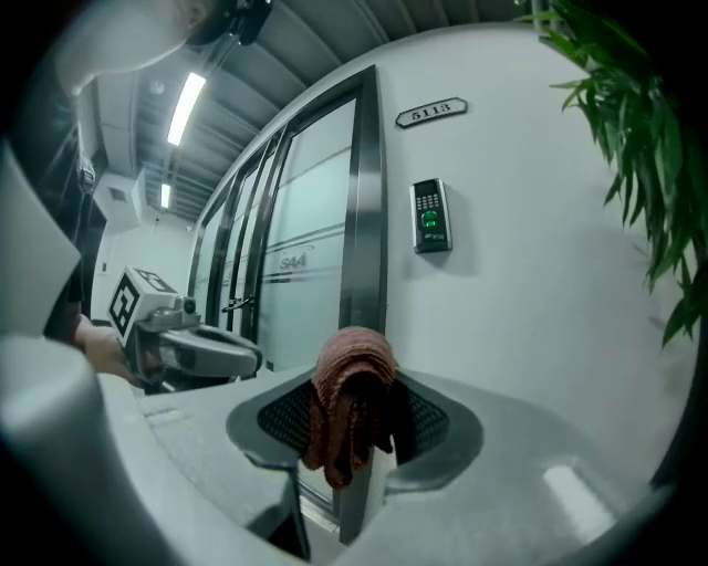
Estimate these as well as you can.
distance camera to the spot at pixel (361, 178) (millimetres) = 482
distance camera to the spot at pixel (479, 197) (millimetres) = 322
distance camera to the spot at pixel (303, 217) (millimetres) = 759
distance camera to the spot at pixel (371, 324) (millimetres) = 392
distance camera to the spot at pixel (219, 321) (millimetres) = 1234
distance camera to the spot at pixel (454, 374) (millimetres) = 299
